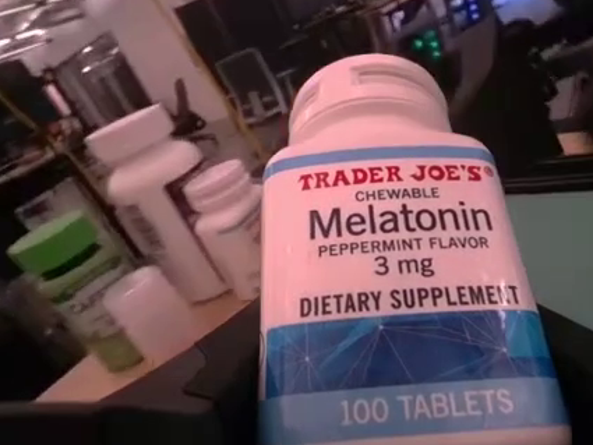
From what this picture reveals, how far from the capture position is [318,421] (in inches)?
2.42

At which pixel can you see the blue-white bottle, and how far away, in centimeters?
(405, 283), 6.9 centimeters

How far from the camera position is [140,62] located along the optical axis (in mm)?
4707

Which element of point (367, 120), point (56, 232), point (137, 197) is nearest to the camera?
point (367, 120)

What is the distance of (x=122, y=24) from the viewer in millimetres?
4594

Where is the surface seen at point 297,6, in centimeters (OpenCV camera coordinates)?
(2.7, -189.9, 402.6)

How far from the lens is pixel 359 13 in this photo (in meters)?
4.021

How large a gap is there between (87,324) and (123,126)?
0.395ft

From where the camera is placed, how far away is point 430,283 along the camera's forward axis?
0.224ft

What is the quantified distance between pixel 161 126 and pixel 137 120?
16 mm

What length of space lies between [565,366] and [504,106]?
0.259ft

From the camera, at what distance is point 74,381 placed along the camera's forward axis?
0.310 metres

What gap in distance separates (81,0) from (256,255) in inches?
200.54

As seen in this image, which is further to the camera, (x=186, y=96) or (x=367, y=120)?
(x=186, y=96)

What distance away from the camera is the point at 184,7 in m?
4.135

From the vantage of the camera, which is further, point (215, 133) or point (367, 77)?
point (215, 133)

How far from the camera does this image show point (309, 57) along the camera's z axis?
4171 millimetres

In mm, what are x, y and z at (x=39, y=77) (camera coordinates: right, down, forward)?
(-1392, -794, 2671)
